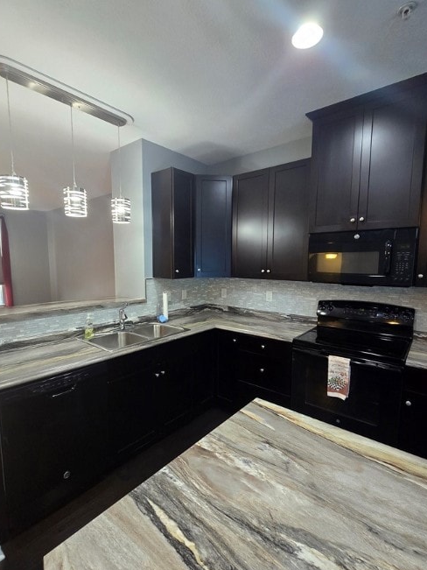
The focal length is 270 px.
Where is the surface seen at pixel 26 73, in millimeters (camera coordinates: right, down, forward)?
(-1149, -1294, 1698)

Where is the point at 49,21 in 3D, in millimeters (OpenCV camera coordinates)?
(-797, -1272, 1351)

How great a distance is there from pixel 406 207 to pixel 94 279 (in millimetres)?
5019

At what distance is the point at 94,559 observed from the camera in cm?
53

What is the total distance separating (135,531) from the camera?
1.93ft

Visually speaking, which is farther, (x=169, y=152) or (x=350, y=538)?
(x=169, y=152)

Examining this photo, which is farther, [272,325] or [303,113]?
[272,325]

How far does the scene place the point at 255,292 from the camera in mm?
3117

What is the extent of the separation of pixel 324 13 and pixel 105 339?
2519 mm

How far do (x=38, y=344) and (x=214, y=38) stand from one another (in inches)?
88.8

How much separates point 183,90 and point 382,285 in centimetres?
195

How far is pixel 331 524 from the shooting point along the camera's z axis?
62 centimetres

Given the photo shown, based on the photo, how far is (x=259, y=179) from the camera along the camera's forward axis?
2.69m

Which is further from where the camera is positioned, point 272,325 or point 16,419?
point 272,325

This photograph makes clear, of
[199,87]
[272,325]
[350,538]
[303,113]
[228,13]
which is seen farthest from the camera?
[272,325]

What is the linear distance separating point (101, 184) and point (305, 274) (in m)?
3.36

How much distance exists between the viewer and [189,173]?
8.94 ft

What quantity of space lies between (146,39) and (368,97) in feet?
4.95

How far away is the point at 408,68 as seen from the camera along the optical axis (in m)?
1.69

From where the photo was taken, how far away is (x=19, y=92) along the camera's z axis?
190cm

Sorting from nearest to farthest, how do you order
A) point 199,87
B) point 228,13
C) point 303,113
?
1. point 228,13
2. point 199,87
3. point 303,113

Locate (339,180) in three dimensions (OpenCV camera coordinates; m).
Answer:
(0.97, -0.80, 2.12)

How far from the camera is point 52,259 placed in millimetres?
6250
